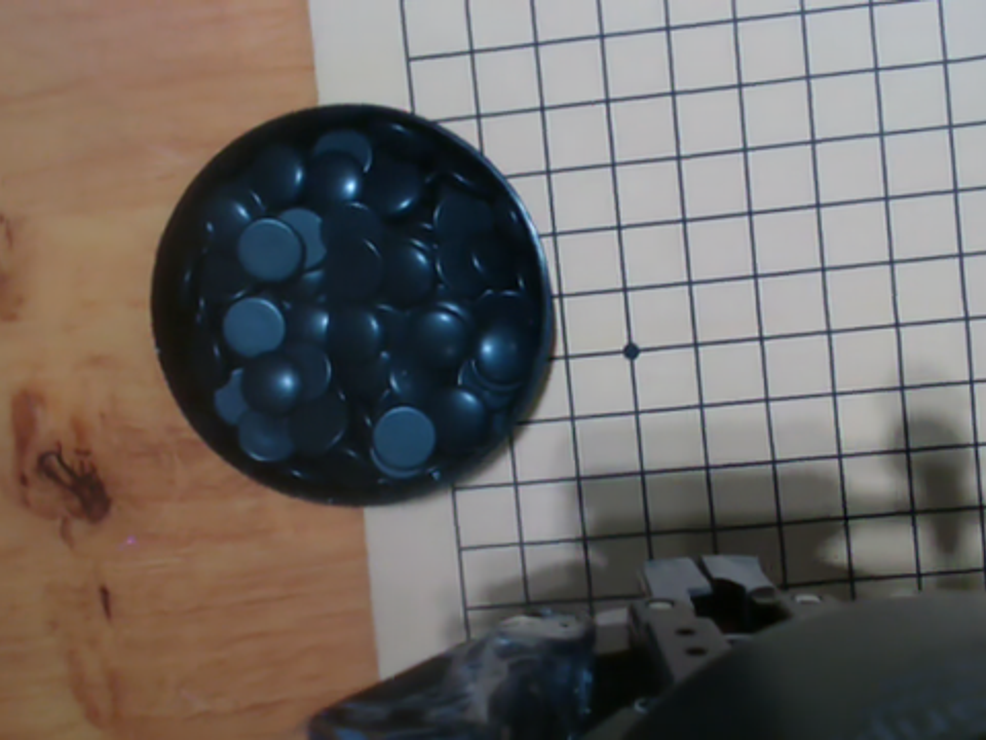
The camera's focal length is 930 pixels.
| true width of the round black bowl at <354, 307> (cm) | 13.1 |
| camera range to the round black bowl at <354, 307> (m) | 0.309 |
